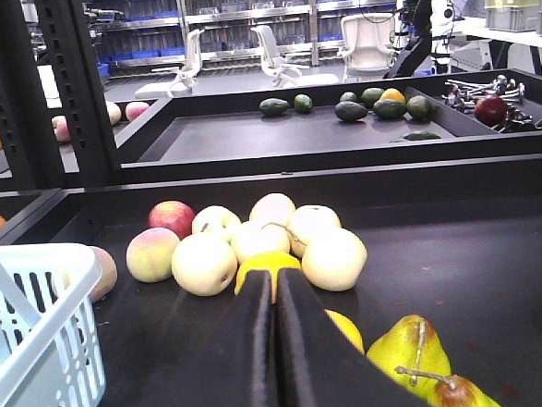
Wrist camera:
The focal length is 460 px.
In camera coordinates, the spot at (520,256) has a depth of 63.9 cm.
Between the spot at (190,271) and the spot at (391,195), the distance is 40.3 cm.
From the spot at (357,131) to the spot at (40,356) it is 105.7 cm.
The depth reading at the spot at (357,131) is 126.0 cm.
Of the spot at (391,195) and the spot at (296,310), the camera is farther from the spot at (391,195).
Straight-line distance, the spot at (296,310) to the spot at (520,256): 64.4 cm.
